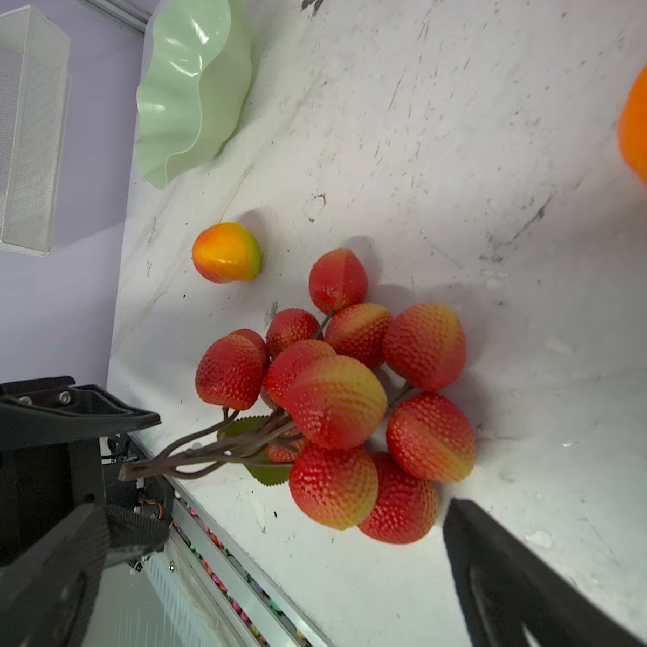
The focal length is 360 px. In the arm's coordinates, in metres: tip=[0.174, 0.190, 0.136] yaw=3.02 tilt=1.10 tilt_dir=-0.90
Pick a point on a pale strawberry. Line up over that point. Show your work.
Pale strawberry: pixel (430, 436)
Going straight down, the gripper lands at: (463, 471)
Gap right in the image ~ -0.008 m
Gap up in the image ~ 0.013 m
Image right, in the arm's axes = (cos(yaw), sin(yaw)) = (cos(3.02), sin(3.02)) = (-0.993, 0.121)
Image up, in the arm's axes = (-sin(yaw), cos(yaw)) = (-0.121, -0.993)
Move = gap right * image right + gap up * image up = -0.008 * (-0.993, 0.121) + 0.013 * (-0.121, -0.993) = (0.006, -0.014) m
Target = tip + move = (0.174, 0.190) + (0.006, -0.014) = (0.180, 0.176) m
Distance to move = sqrt(0.006**2 + (-0.014)**2) = 0.015 m
Lined up already (within 0.02 m)? 0.015 < 0.02, so yes
